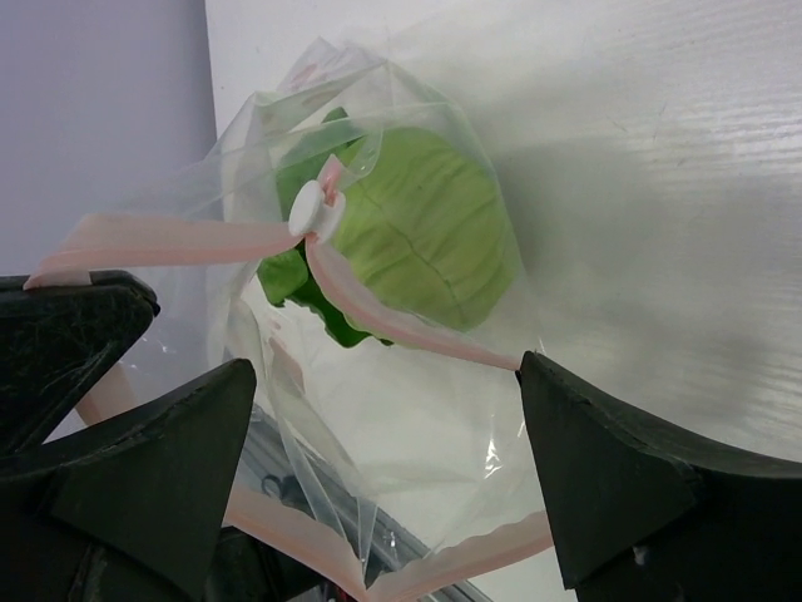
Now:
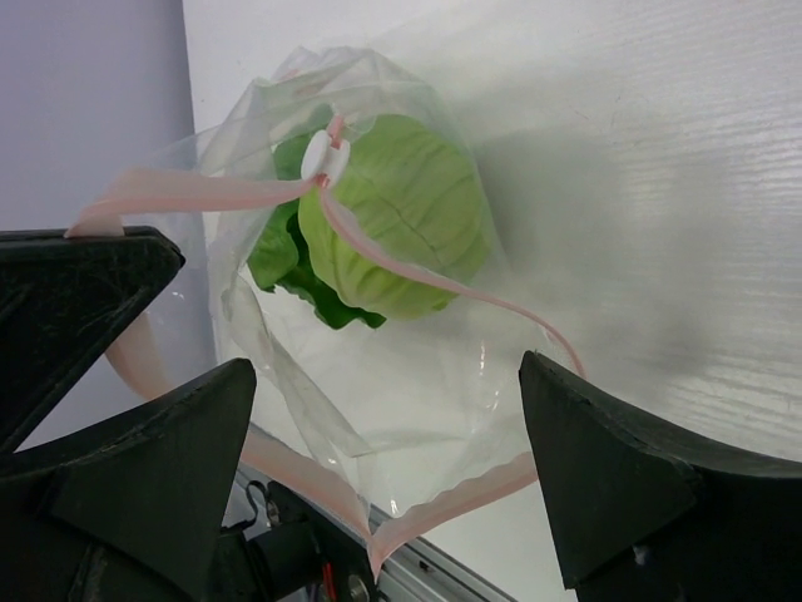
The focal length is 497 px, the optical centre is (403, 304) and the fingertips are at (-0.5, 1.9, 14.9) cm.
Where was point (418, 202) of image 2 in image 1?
[432, 234]
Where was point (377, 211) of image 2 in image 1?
[387, 240]
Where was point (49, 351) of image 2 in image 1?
[9, 412]
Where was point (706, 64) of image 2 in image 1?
[770, 74]
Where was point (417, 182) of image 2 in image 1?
[430, 208]
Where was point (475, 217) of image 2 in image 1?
[497, 245]
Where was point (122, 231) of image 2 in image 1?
[89, 279]
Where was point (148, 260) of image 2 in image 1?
[116, 313]
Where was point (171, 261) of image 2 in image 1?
[141, 313]
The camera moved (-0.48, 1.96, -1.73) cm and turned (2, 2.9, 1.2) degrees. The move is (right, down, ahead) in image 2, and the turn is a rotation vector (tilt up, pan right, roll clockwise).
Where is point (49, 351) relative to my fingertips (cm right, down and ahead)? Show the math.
Same point in image 1: (9, 412)
Lens distortion: small
Corrected for the turn = (9, 412) rotated by (-2, -2.9, -1.2) degrees = (-35, 444)
Disparity in y = 444 - 351 = 93 px
Pixels from centre = 444 - 304 = 140 px
Depth = (focal length * move down - pixels from centre * move ahead) / disparity = (497 * 1.96 - 140 * (-1.73)) / 93 = (974.12 - (-242.2)) / 93 = 1216.32 / 93 = 13.1 cm
Right of the camera ~ -9.5 cm
Down from the camera ~ 1.3 cm
Offset = (right, down, depth) - fingertips = (-9.5, 1.3, 13.1) - (-0.5, 1.9, 14.9) = (-9.0, -0.6, -1.8) cm
Between the fingers? no
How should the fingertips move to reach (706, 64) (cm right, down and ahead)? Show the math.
Same point in image 1: (770, 74)
Lens distortion: small
Corrected for the turn = (770, 74) rotated by (-2, -2.9, -1.2) degrees = (723, 95)
Disparity in y = 95 - 64 = 31 px
Pixels from centre = 95 - 304 = -209 px
Depth = (focal length * move down - pixels from centre * move ahead) / disparity = (497 * 1.96 - (-209) * (-1.73)) / 31 = (974.12 - 361.57) / 31 = 612.55 / 31 = 19.8 cm
Right of the camera ~ 12.3 cm
Down from the camera ~ -9.7 cm
Offset = (right, down, depth) - fingertips = (12.3, -9.7, 19.8) - (-0.5, 1.9, 14.9) = (12.8, -11.6, 4.9) cm
Between the fingers? no
